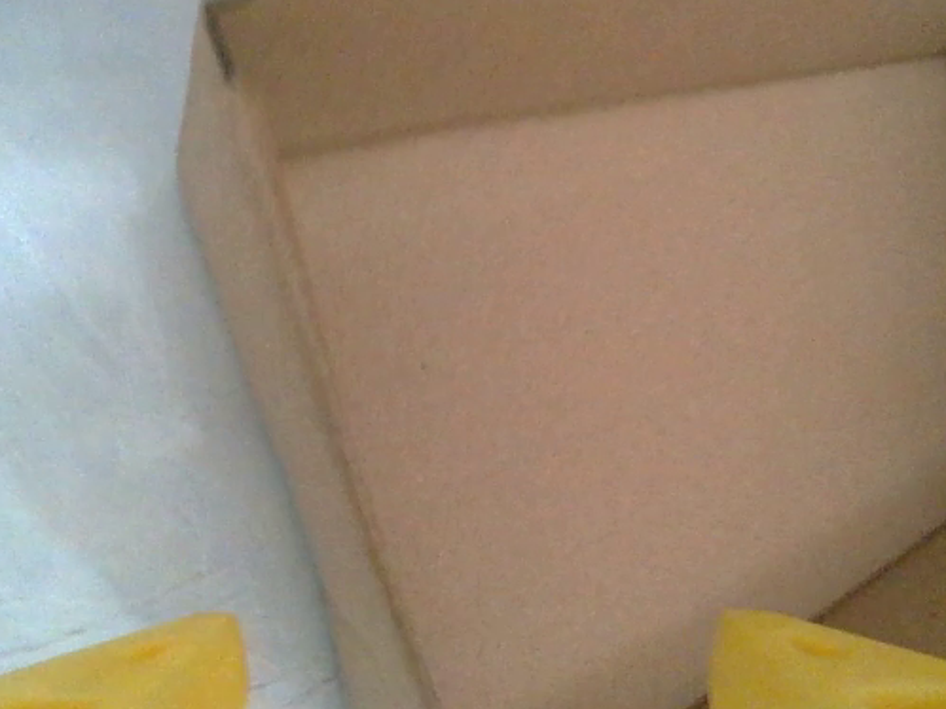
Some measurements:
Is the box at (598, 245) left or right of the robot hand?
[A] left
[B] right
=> B
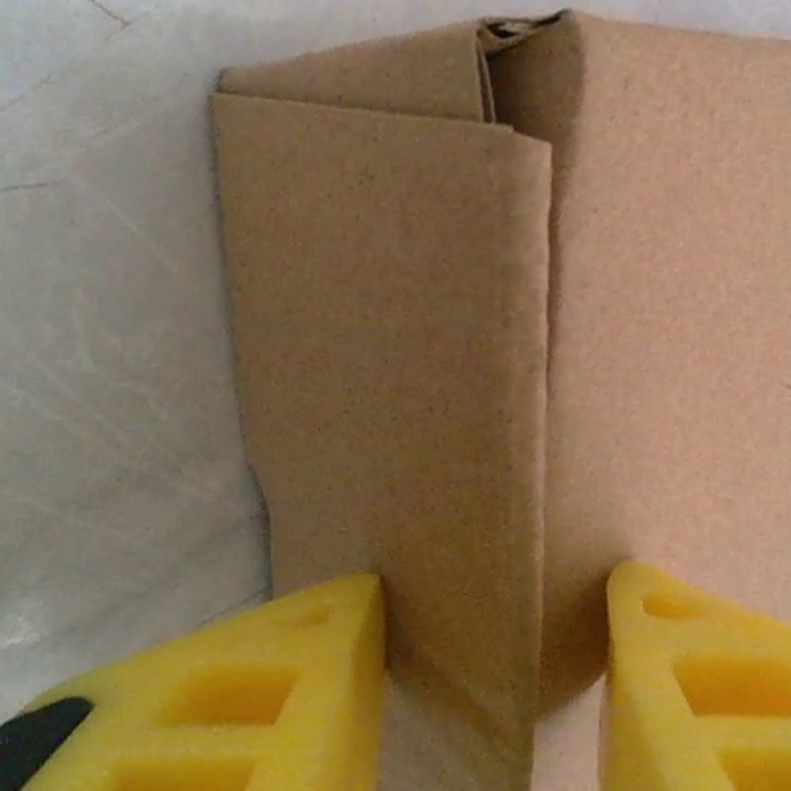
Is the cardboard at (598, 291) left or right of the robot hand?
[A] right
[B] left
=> A
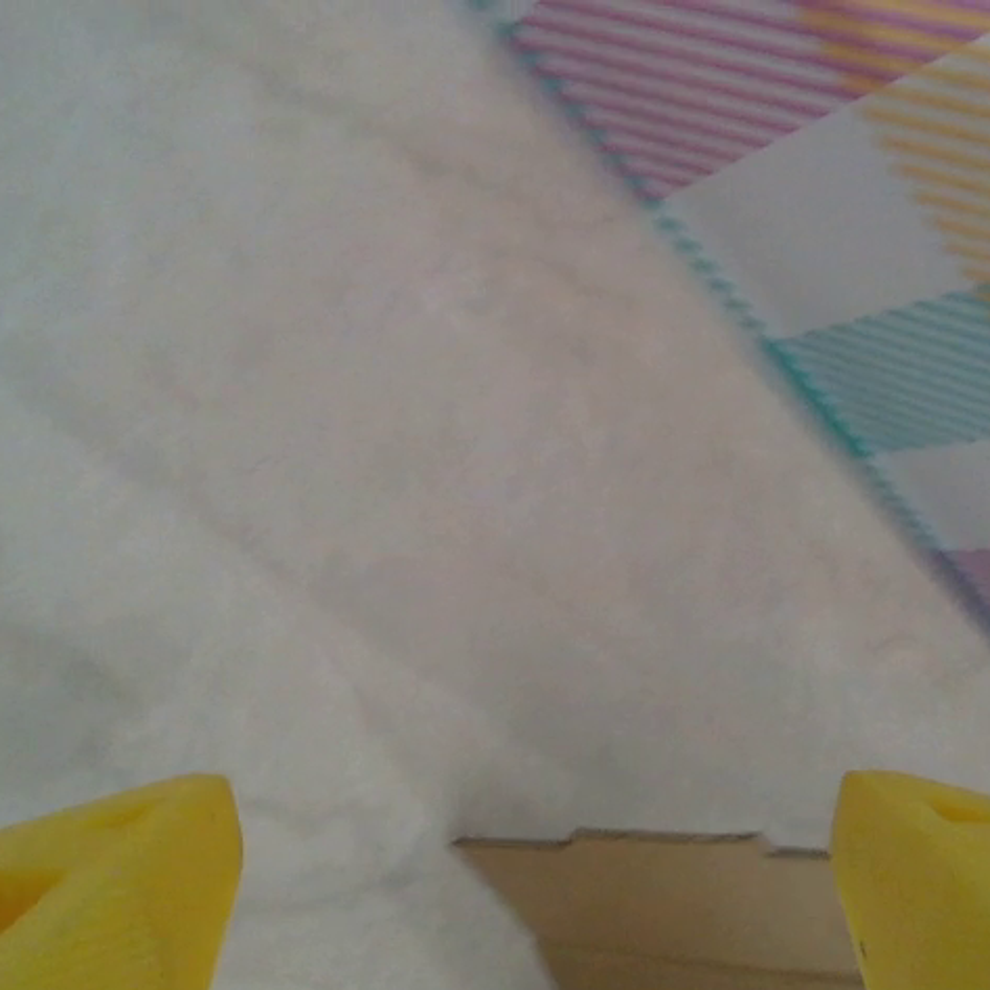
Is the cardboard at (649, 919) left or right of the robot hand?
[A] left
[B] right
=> B
